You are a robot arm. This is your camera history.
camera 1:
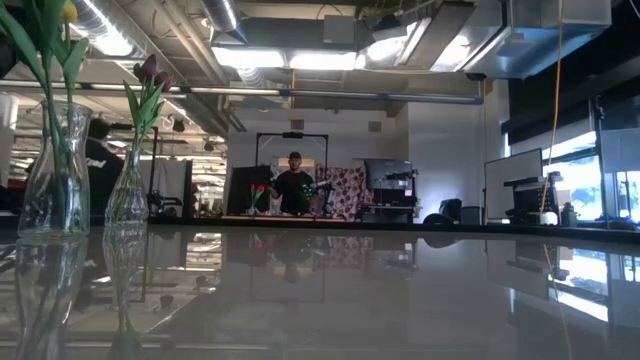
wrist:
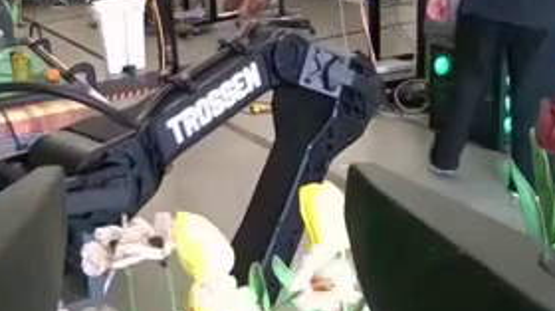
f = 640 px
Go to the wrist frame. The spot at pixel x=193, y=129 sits 459 mm from the camera.
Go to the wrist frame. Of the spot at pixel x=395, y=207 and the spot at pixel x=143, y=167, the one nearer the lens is the spot at pixel x=395, y=207.
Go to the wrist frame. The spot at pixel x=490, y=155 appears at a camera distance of 3335 mm.
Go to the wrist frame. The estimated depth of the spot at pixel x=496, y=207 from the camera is 2857 mm.
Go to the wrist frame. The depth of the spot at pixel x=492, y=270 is 76 mm.
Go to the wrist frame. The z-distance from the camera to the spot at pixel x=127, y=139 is 423 mm.
